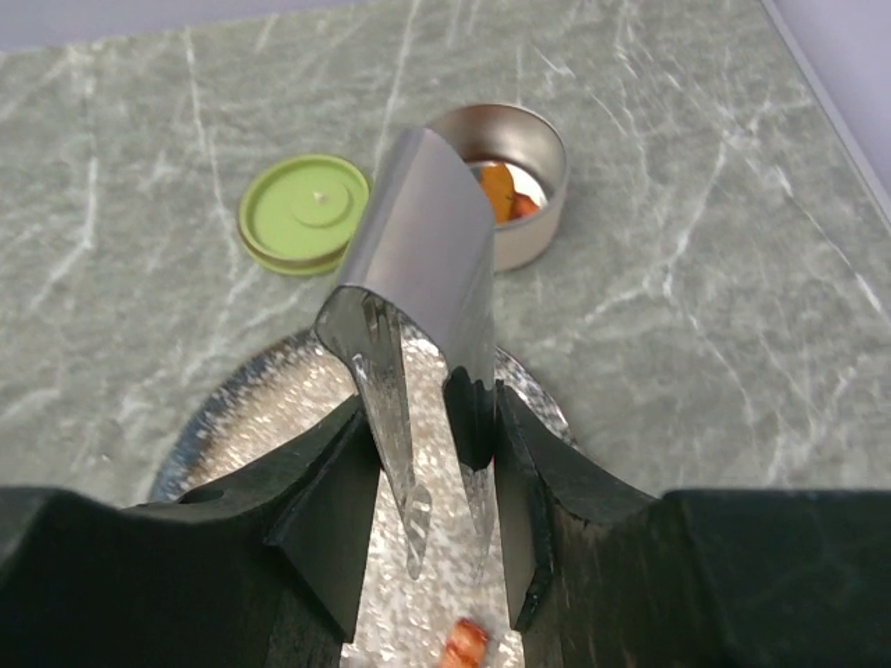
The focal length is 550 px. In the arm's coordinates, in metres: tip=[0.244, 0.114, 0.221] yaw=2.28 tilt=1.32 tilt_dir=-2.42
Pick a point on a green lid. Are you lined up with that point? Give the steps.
Green lid: at (301, 209)
Going straight down, the gripper lands at: (436, 399)
Gap right in the picture ≈ -0.136 m
Gap up in the picture ≈ 0.226 m
Picture right, in the arm's axes = (cos(yaw), sin(yaw)) = (cos(2.28), sin(2.28)) = (-0.651, 0.759)
Picture up, in the arm's axes = (-sin(yaw), cos(yaw)) = (-0.759, -0.651)
Move = gap right × picture right + gap up × picture up = -0.136 × (-0.651, 0.759) + 0.226 × (-0.759, -0.651) = (-0.083, -0.250) m
Target = tip + move = (0.244, 0.114) + (-0.083, -0.250) = (0.161, -0.136) m
Distance to move = √((-0.083)² + (-0.250)²) = 0.263 m
Lined up (within 0.02 m)? 0.263 ≥ 0.02, so no
